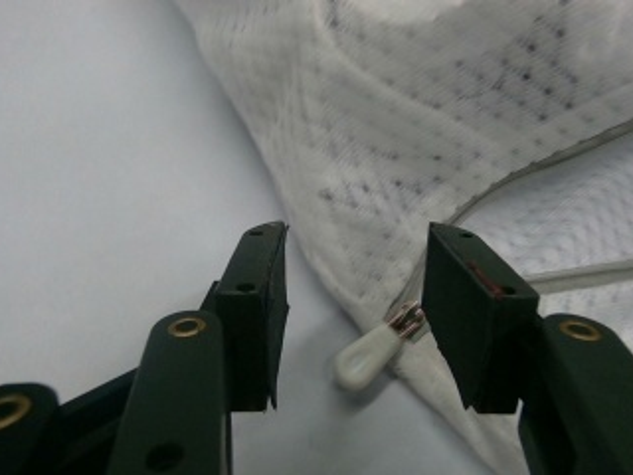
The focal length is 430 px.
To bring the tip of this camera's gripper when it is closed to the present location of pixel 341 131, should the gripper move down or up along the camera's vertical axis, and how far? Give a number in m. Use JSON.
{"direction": "up", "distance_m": 0.039}

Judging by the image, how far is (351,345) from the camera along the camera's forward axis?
0.118 meters

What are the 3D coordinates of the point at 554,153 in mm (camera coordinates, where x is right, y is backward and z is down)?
(90, -162, -32)

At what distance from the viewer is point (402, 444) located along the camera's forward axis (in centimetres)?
10.8

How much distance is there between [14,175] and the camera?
152mm

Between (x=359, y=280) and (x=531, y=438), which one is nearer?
(x=531, y=438)

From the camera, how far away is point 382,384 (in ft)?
0.381

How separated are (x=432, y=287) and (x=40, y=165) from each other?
0.478ft

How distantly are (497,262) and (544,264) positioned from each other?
53 mm

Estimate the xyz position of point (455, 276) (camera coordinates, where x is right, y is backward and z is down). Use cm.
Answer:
(2.7, -8.4, 0.8)

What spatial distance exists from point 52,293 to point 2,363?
0.022 metres

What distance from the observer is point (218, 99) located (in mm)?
181

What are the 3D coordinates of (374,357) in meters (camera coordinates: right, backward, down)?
(0.016, -0.116, 0.032)

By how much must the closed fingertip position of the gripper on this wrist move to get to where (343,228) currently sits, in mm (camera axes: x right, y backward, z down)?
(-2, -4, -9)

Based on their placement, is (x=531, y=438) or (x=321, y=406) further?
(x=321, y=406)

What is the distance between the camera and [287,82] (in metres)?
0.144

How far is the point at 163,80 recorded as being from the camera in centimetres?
18.8

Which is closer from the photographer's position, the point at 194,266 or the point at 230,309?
the point at 230,309

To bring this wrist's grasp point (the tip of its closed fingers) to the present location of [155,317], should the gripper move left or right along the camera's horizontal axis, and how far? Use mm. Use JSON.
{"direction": "left", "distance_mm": 57}

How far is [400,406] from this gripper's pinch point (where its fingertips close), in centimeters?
4.0

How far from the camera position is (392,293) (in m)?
0.110

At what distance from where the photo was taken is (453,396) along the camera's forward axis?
0.114 metres

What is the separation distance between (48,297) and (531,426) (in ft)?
0.420

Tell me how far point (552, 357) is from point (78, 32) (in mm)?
239

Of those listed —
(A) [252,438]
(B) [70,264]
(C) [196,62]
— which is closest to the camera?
(A) [252,438]

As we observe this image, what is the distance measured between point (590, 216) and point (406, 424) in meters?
0.094

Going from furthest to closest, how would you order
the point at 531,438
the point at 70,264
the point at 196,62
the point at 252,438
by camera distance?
the point at 196,62, the point at 70,264, the point at 252,438, the point at 531,438
